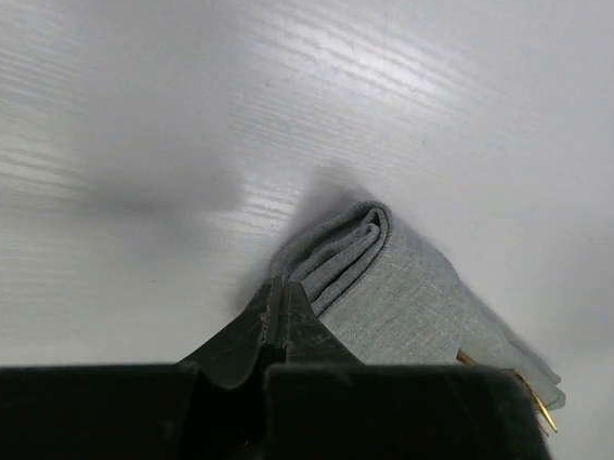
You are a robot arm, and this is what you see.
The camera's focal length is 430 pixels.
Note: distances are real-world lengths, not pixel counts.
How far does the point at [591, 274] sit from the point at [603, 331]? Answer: 0.075 meters
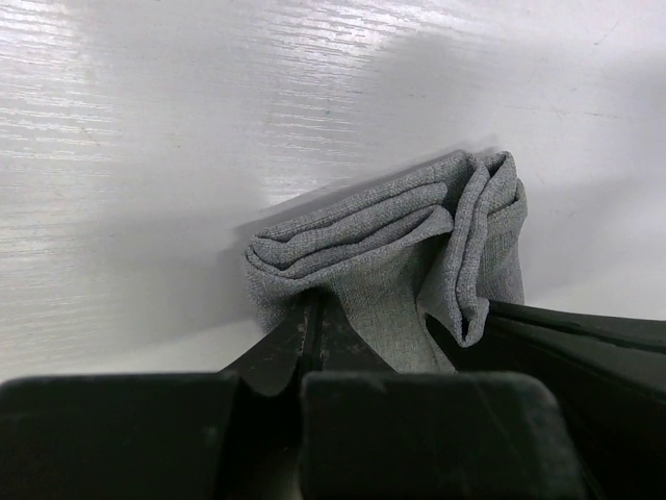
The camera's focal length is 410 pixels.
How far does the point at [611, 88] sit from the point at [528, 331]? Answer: 0.110 meters
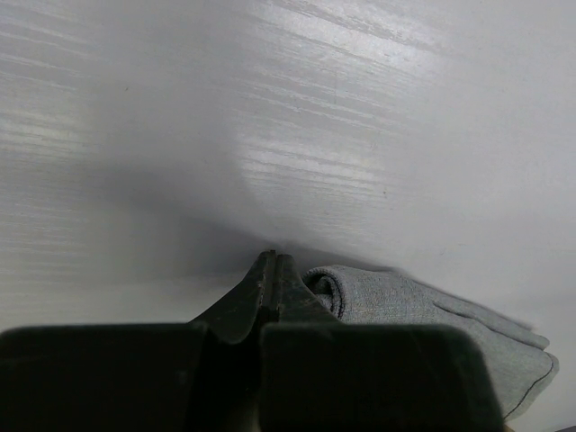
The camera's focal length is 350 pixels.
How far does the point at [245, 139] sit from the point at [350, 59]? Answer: 0.043 meters
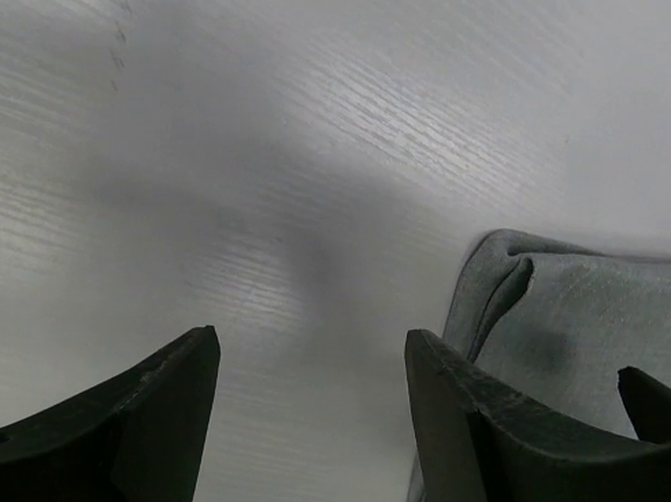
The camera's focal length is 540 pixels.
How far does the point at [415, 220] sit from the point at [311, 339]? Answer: 0.066 meters
